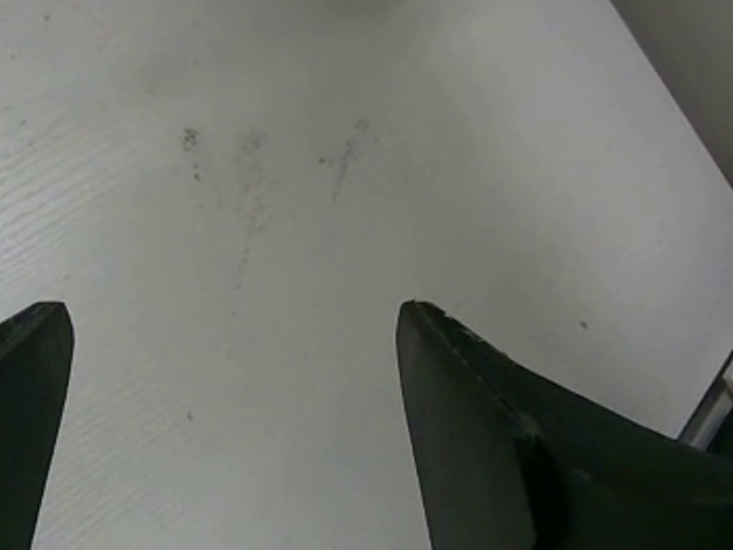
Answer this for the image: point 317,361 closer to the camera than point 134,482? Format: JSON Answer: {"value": false}
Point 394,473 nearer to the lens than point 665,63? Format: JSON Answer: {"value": true}
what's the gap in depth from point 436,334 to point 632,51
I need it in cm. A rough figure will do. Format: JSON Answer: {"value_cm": 46}
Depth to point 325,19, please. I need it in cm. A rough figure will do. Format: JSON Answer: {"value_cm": 41}
